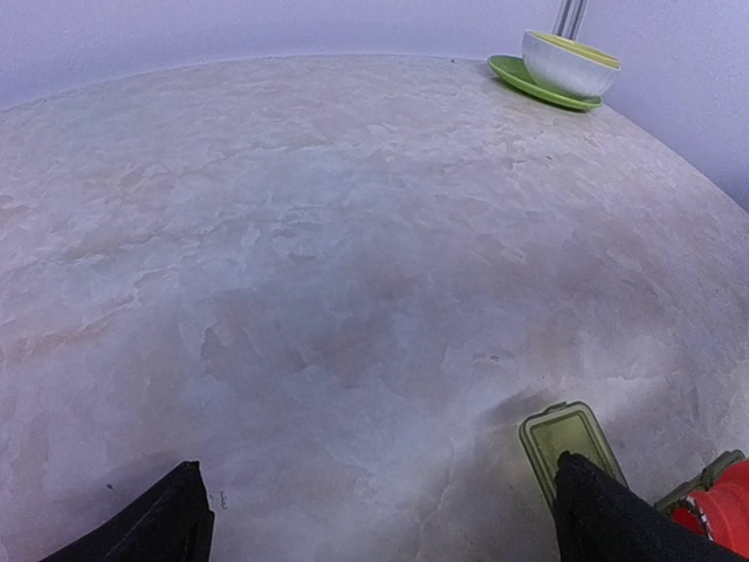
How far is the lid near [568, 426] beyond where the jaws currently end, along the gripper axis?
0.019 meters ahead.
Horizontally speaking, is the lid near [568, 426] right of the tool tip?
yes
